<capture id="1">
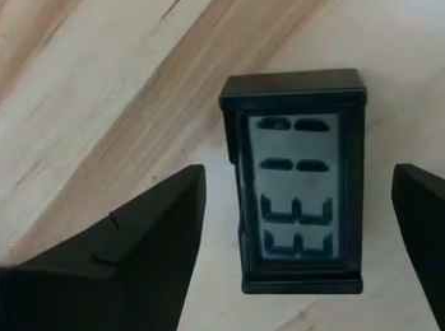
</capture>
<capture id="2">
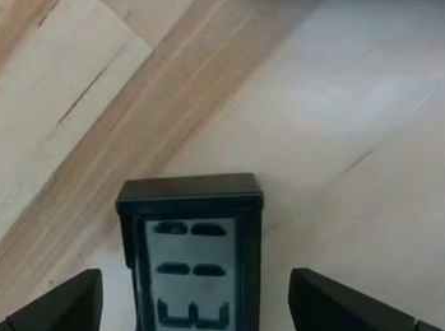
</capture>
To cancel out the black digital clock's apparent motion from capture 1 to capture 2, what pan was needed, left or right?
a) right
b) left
b
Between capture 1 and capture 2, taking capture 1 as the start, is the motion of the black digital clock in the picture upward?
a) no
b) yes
a
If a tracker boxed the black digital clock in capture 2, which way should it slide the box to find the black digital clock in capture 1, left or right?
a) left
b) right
b
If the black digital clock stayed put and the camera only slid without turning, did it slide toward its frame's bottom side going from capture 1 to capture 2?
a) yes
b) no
b
